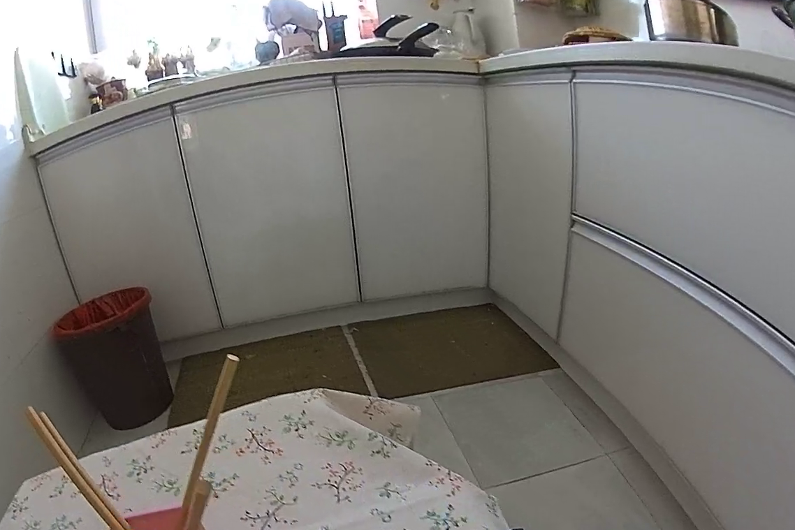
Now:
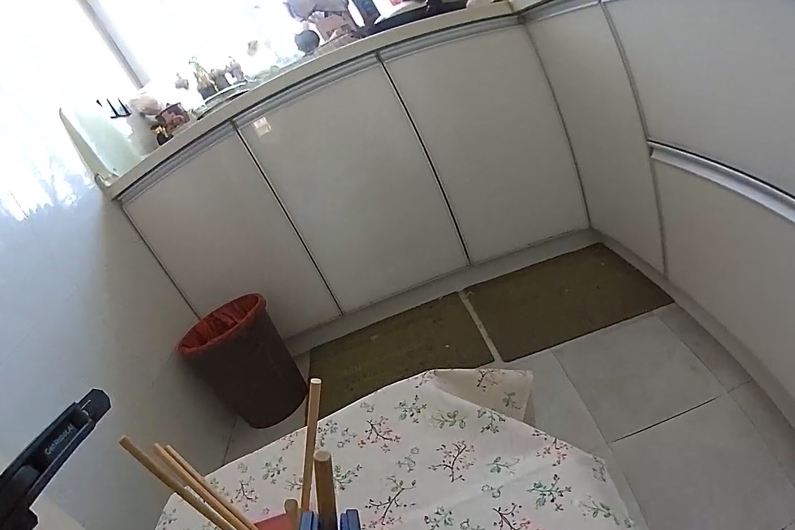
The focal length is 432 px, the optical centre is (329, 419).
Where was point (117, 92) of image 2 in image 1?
[72, 51]
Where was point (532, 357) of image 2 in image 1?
[411, 398]
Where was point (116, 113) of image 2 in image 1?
[63, 71]
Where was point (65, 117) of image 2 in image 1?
[18, 58]
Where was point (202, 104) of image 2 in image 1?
[145, 86]
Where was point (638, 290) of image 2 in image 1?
[525, 352]
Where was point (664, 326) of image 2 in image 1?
[548, 388]
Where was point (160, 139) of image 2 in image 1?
[94, 109]
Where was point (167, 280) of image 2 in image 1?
[58, 255]
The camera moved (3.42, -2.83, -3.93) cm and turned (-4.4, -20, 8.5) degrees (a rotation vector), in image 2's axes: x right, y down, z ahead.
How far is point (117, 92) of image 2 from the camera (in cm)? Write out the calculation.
Same point in image 1: (72, 51)
Lens distortion: too large to triangulate
Depth by eye ≈ 109.6 cm
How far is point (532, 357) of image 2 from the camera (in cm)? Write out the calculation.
Same point in image 1: (411, 398)
Lens distortion: too large to triangulate
Depth by eye ≈ 88.6 cm
